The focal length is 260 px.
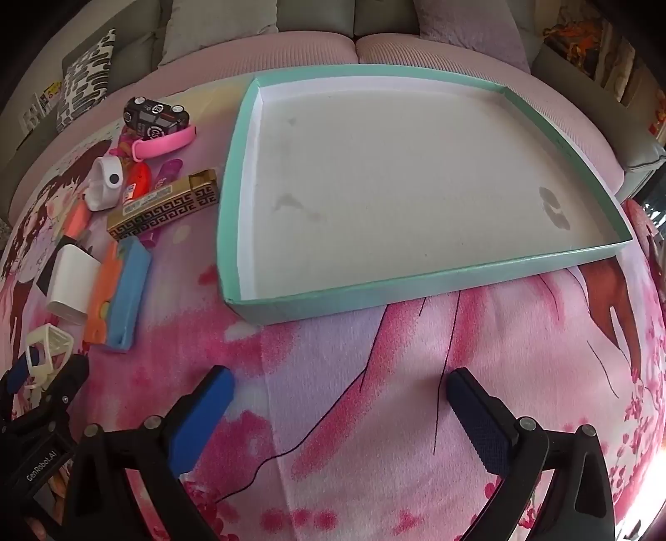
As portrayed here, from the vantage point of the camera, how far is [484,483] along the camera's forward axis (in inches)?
3.13

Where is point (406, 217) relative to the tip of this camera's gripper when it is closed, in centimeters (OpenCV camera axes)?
(3.6, -7.8, 0.2)

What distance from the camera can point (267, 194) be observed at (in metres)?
0.14

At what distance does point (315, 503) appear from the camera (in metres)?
0.08

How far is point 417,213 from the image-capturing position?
5.20 inches

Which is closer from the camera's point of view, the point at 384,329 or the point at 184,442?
the point at 184,442

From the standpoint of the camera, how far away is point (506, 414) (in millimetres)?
64

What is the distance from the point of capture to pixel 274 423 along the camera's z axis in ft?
0.31

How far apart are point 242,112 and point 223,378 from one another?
0.17 m

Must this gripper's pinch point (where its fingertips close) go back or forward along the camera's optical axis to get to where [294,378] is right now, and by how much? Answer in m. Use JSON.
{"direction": "back", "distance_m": 0.026}

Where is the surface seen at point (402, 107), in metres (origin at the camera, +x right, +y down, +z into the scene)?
(0.058, -0.169, 0.181)

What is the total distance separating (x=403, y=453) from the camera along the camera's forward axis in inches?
3.50

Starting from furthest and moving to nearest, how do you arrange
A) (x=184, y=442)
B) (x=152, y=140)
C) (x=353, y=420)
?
(x=152, y=140), (x=353, y=420), (x=184, y=442)

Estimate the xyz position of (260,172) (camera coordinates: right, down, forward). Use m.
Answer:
(-0.050, -0.079, 0.148)

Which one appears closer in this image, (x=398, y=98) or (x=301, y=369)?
(x=301, y=369)

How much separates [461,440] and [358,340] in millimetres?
67

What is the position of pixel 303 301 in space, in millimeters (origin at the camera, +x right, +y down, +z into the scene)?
(-12, 3, 90)

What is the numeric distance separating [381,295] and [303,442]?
0.07 metres

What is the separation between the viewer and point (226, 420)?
3.72 inches

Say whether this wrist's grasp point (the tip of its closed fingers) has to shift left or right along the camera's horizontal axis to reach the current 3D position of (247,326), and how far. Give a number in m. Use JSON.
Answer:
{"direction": "left", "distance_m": 0.043}

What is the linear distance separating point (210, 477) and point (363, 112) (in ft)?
0.87

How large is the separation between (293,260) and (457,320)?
0.276ft

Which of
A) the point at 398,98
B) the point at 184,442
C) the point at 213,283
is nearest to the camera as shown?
the point at 184,442

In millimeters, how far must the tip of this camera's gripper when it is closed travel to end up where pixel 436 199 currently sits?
109

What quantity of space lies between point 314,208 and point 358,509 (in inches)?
5.89

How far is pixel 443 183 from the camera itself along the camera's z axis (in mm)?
141

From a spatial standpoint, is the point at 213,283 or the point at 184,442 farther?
the point at 213,283
